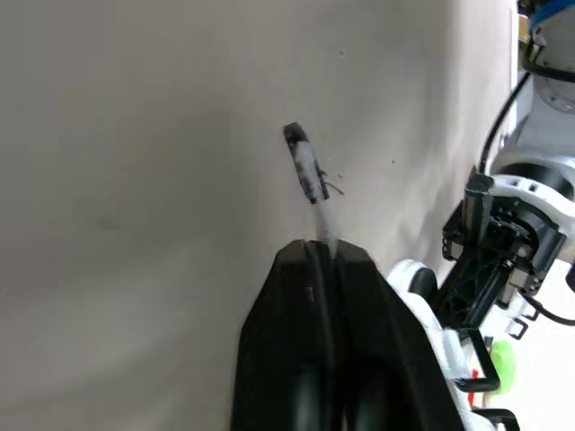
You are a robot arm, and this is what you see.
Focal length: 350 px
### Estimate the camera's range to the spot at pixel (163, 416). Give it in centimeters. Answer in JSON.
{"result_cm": 8.3}

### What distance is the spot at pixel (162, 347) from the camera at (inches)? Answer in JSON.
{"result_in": 3.2}

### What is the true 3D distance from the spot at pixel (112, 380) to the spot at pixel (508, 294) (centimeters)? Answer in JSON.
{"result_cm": 23.3}

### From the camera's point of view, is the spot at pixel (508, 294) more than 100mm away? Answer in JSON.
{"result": true}

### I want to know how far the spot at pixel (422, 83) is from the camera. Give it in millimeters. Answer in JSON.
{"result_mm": 217}

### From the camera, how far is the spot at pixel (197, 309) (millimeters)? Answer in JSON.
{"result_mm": 89}

